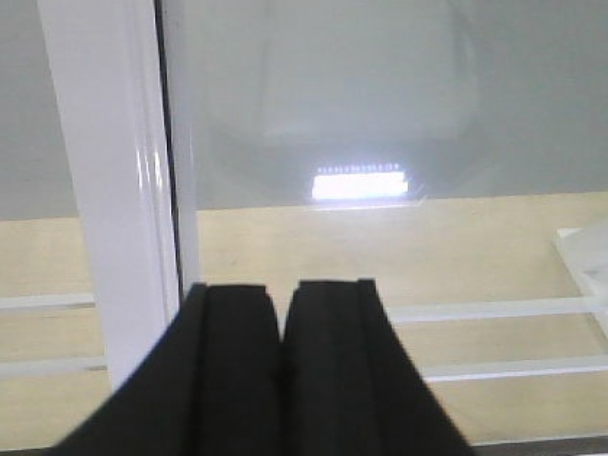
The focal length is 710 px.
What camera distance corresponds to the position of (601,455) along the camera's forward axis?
1002 millimetres

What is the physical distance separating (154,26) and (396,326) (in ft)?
1.574

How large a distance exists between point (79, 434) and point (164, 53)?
18.32 inches

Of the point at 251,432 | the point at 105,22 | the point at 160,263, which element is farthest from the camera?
the point at 160,263

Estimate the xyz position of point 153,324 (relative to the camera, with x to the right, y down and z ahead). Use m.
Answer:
(-0.148, 0.094, 0.715)

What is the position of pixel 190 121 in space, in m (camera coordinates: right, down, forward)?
(-0.091, -0.086, 0.572)

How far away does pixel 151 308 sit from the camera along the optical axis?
27.48 inches

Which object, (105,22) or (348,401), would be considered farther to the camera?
(105,22)

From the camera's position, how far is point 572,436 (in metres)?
1.011

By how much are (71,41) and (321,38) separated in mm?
186

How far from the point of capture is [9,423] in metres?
0.913

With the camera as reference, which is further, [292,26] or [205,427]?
[292,26]

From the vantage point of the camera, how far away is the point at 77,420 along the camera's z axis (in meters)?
0.921

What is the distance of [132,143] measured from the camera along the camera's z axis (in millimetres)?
561

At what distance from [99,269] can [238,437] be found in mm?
596

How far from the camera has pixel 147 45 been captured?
1.646ft

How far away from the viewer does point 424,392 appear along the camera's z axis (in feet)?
0.306

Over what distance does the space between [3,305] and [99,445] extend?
0.714 metres

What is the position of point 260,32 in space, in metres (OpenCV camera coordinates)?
(-0.033, -0.149, 0.536)

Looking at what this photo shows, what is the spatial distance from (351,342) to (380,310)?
13 mm

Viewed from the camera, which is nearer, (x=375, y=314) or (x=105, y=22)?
(x=375, y=314)

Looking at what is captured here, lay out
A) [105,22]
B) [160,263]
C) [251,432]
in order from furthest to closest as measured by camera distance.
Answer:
1. [160,263]
2. [105,22]
3. [251,432]

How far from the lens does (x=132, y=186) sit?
592mm
